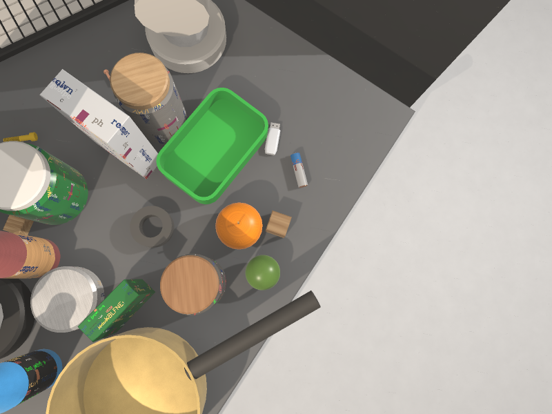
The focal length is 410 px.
**Question:** Estimate the distance that separates the spot at pixel column 333, row 147 and the jar at column 39, row 185.
**Answer:** 39.5 centimeters

**Question:** Depth to the jar at column 39, row 185, please.
**Answer:** 47.3 centimeters

**Question:** The ball at column 262, row 272 — depth?
**Answer:** 54.5 centimeters

**Question:** The ball at column 262, row 272 from the box at column 116, row 309, distance?
**Answer:** 18.3 centimeters

**Question:** How long would a straight line from the spot at pixel column 134, row 219 to the spot at pixel column 205, row 102 be?
**Answer:** 19.4 centimeters

